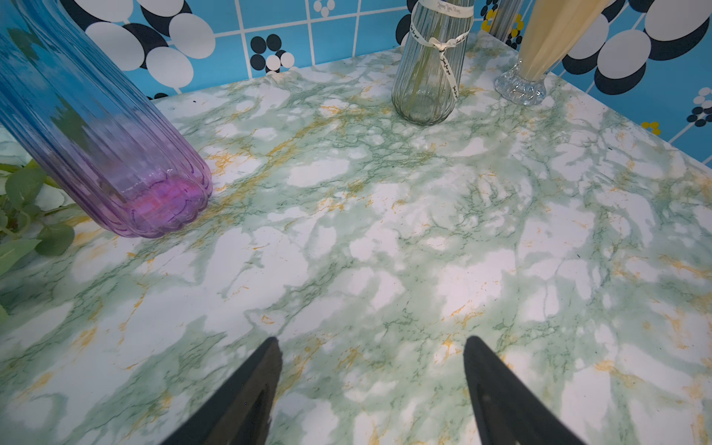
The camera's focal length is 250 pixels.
<question>alignment move for the purple vase (mm)?</question>
<answer>208 mm to the left and 64 mm up</answer>
<question>How far to go forward till I'm level with the purple vase (mm)?</question>
<answer>125 mm</answer>
